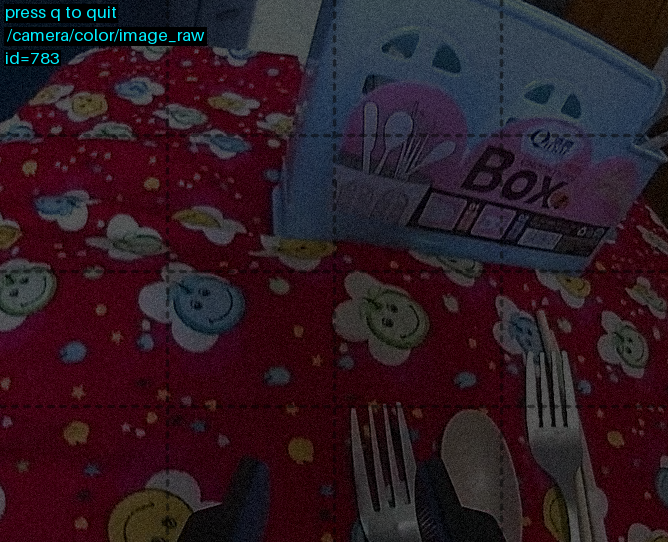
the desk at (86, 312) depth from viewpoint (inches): 6.3
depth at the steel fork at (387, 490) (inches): 5.7
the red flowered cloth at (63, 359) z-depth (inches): 5.7
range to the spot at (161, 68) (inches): 14.0
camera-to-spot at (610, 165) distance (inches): 8.1
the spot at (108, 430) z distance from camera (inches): 5.3
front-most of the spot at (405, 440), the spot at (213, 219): spot at (405, 440)
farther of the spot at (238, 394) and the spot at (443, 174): spot at (443, 174)
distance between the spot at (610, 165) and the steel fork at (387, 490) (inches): 7.3
